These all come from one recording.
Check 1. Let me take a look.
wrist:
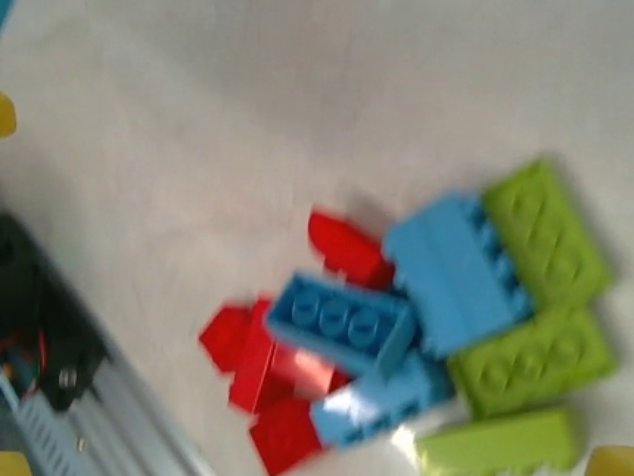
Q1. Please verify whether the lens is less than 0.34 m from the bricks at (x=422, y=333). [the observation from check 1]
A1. Yes

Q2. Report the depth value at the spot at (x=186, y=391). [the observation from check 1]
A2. Around 0.370 m.

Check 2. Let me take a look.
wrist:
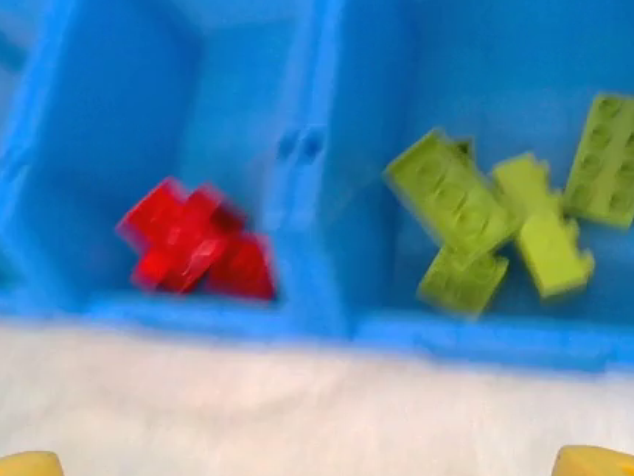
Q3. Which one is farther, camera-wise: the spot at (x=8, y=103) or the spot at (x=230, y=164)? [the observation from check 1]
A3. The spot at (x=230, y=164) is further.

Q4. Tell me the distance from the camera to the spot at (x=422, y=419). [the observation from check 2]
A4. Close to 0.281 m.

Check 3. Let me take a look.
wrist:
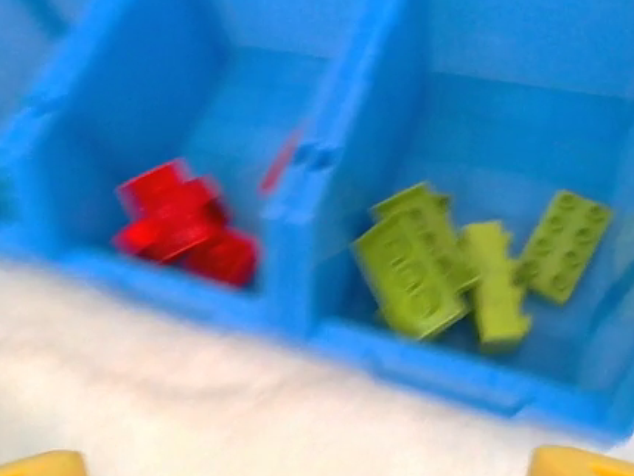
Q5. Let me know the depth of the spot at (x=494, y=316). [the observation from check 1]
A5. I'd say 0.242 m.

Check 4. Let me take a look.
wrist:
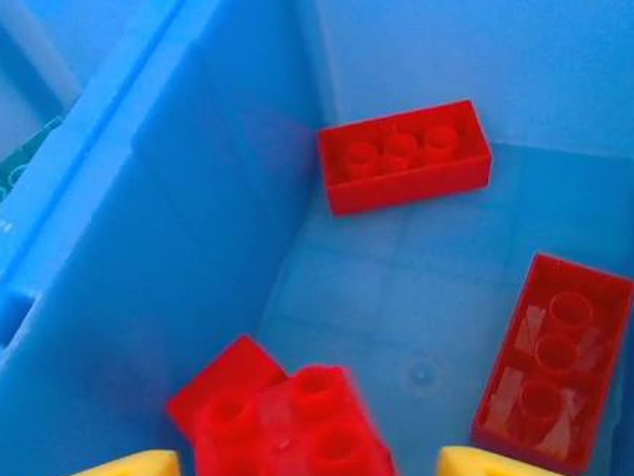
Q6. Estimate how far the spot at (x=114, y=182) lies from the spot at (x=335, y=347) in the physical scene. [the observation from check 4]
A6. The distance is about 0.113 m.

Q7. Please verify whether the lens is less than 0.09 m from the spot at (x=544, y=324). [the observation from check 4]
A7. No

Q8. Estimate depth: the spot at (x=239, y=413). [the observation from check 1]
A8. Maybe 0.345 m.

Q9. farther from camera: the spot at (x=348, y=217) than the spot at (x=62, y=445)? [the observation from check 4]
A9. Yes

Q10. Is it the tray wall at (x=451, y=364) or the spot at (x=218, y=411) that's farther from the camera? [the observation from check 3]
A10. The spot at (x=218, y=411) is further away.

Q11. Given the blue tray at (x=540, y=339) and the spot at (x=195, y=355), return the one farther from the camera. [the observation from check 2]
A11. The spot at (x=195, y=355) is the farther one.

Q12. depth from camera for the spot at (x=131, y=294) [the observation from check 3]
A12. Roughly 0.318 m from the viewpoint.

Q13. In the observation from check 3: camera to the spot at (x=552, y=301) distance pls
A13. About 0.317 m.

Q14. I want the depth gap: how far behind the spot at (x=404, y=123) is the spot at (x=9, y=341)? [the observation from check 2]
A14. 0.064 m, approximately.

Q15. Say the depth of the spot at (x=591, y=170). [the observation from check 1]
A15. I'd estimate 0.260 m.

